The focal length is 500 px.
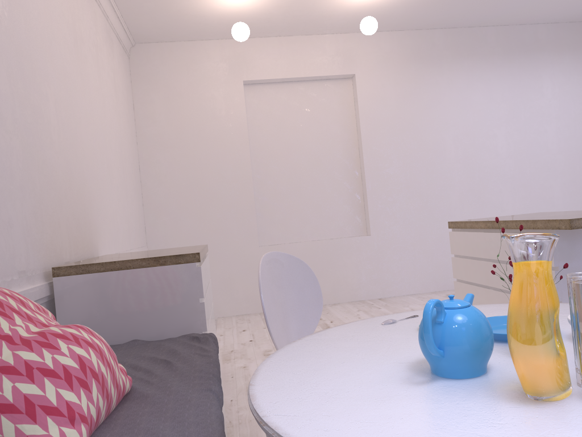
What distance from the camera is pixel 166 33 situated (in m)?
5.05

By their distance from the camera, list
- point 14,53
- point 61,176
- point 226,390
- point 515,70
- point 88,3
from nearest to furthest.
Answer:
point 14,53, point 61,176, point 226,390, point 88,3, point 515,70

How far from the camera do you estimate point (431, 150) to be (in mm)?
5631

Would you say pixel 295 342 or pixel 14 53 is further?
pixel 14 53

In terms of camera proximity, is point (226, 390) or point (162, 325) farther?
point (226, 390)

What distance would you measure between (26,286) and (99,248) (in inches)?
49.6

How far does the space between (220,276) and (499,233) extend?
3269 millimetres

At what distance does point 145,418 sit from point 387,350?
2.11ft

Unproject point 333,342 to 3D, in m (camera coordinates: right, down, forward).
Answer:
(0.11, 0.32, 1.29)

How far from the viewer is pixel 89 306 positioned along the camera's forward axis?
7.43 feet

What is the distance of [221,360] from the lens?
360 cm

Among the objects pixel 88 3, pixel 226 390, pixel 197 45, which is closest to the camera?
pixel 226 390

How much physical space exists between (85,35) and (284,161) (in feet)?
8.41

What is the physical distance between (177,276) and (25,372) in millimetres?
1271

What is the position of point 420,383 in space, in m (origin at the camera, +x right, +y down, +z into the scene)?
(0.24, 0.30, 0.93)

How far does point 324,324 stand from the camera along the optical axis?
450cm

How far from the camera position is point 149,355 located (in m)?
1.92

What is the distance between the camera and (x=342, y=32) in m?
5.49

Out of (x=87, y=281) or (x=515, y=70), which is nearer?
(x=87, y=281)

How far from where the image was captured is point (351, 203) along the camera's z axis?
18.5ft

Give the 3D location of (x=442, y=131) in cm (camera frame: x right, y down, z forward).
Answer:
(170, -98, 565)

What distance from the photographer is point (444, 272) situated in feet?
18.5

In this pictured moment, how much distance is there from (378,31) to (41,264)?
4517 millimetres
